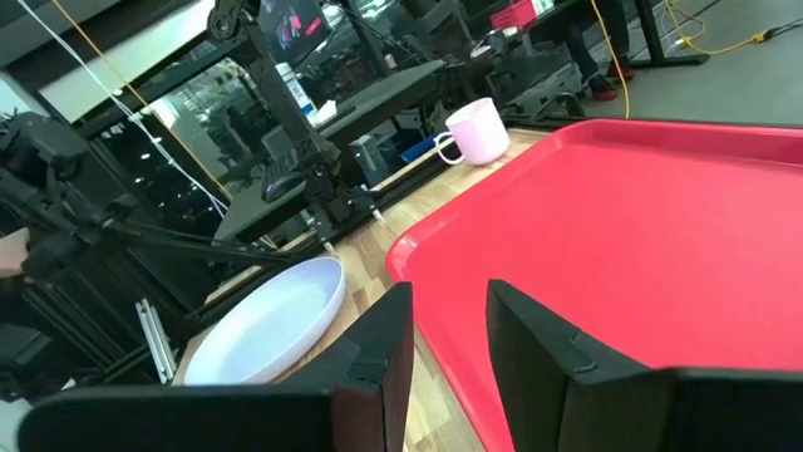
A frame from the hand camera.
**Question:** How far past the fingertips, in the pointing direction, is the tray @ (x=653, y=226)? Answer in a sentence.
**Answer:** Projected onto the approach axis, the distance from the fingertips to the tray @ (x=653, y=226) comes to 9.6 inches.

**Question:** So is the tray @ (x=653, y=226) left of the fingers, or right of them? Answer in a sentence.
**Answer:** In the photo, the tray @ (x=653, y=226) is found to the right of the gripper.

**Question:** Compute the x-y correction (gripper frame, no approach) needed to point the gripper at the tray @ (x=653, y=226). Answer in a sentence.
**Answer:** It's 8.2 inches to the right and 2.8 inches down in the gripper's frame.

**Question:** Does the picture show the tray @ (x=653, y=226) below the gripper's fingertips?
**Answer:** No.

